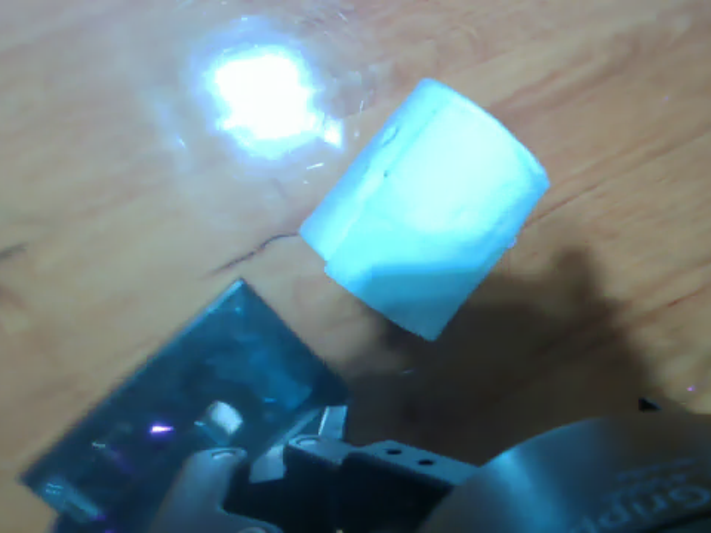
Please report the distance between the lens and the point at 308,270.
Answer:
0.417 metres
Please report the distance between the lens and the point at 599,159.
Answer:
0.420 metres
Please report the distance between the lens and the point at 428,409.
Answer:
0.434 metres
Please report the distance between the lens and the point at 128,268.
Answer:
0.410 metres
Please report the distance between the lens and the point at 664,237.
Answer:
0.429 metres
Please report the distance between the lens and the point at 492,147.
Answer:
0.320 metres
